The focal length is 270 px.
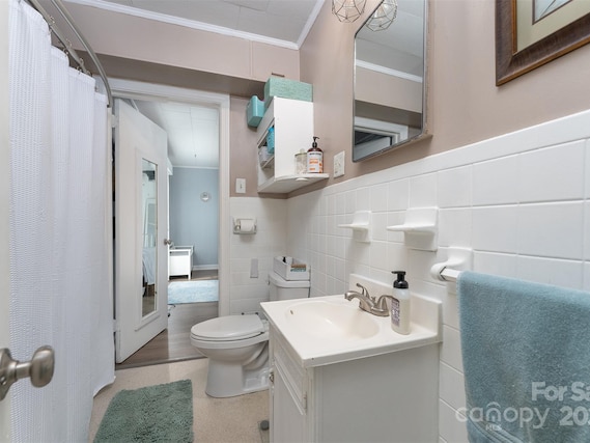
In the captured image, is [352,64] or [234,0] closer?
[352,64]

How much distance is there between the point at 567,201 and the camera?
0.50m

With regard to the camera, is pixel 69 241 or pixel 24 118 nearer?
pixel 24 118

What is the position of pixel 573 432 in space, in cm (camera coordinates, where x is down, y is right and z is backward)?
(34, 46, -42)

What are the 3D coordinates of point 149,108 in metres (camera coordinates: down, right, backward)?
(-1.21, -1.55, -2.95)

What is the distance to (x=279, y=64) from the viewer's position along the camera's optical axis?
2.01 meters

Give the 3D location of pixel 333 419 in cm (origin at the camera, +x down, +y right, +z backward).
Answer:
(51, 10, -69)

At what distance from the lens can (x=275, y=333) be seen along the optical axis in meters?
1.01

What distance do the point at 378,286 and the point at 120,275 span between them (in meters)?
1.97

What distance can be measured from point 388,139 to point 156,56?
1677 millimetres

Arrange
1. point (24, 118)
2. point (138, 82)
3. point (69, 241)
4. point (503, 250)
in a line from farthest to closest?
point (138, 82) > point (69, 241) > point (24, 118) > point (503, 250)

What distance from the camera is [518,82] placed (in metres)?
0.58

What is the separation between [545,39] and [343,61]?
0.96m

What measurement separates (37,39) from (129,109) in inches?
48.8

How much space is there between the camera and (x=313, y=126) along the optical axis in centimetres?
172

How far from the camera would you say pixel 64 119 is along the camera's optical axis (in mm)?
1186

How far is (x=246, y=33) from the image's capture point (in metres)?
1.93

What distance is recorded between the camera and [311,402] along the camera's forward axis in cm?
69

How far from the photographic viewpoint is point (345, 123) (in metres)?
1.33

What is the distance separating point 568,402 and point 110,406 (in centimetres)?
206

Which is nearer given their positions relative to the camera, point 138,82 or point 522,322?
point 522,322

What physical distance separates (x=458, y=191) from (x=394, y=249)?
0.33 meters

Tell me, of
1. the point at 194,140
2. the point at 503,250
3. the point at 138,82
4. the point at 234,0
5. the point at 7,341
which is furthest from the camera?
the point at 194,140
